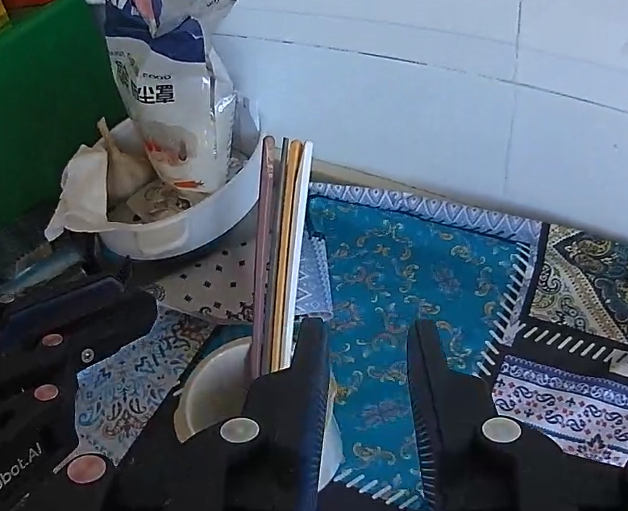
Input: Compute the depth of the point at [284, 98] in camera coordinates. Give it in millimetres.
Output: The point at [284, 98] appears at a camera distance of 448 millimetres.
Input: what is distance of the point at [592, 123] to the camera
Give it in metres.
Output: The estimated depth of the point at [592, 123] from the camera is 0.294 metres.
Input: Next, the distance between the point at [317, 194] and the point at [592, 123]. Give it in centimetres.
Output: A string stretched from the point at [317, 194] to the point at [592, 123] would measure 25.9 centimetres.
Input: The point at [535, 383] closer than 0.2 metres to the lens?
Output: no
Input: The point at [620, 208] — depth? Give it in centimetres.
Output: The camera sees the point at [620, 208] at a depth of 32.7 centimetres.
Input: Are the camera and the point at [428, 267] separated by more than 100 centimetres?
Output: no
